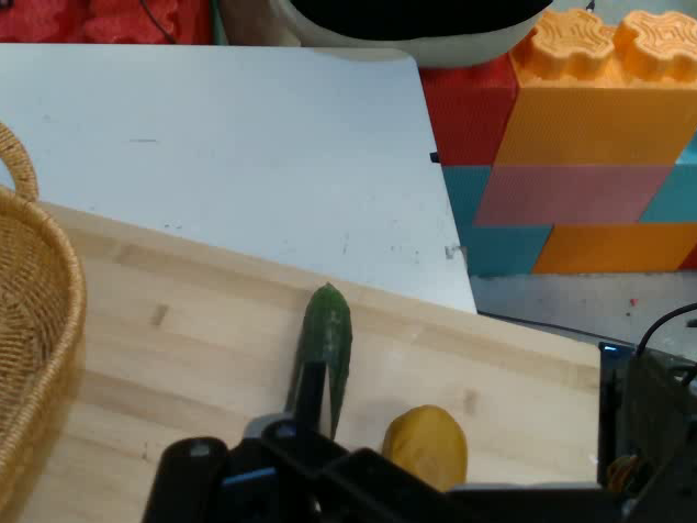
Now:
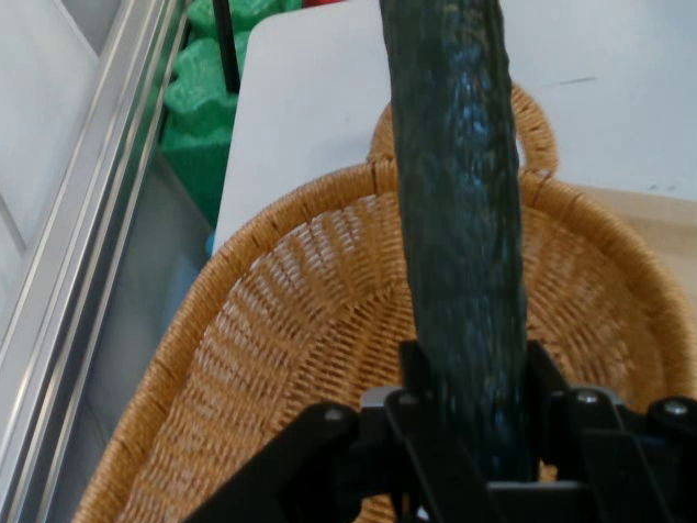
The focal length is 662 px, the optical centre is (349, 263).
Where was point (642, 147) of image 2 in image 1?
[161, 195]
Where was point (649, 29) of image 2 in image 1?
[202, 110]
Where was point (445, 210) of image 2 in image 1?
out of view
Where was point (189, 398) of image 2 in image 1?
out of view
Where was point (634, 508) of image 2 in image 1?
on the gripper
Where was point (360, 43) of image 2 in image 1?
out of view
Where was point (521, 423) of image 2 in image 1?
out of view
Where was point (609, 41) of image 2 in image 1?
[171, 114]
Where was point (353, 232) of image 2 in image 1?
out of view
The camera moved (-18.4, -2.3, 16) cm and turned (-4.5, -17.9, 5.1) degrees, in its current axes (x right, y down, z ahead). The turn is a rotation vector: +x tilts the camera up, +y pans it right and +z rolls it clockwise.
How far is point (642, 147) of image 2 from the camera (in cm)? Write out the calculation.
In image 1: (161, 195)
Lens distortion: small
Corrected for the turn = (161, 195) rotated by (4.5, 17.9, -5.1) degrees = (364, 153)
Parallax in x = 364 - 642 = -278 px
Pixels from centre = 364 - 349 = 15 px
Depth = (focal length * move right - pixels from centre * move ahead) / parallax = (662 * (-18.4) - 15 * 16) / (-278) = (-12180.8 - 240) / (-278) = -12420.8 / (-278) = 44.7 cm
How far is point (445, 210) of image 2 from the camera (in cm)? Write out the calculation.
In image 1: out of view, so can't triangulate
Estimated depth ≈ 15.0 cm
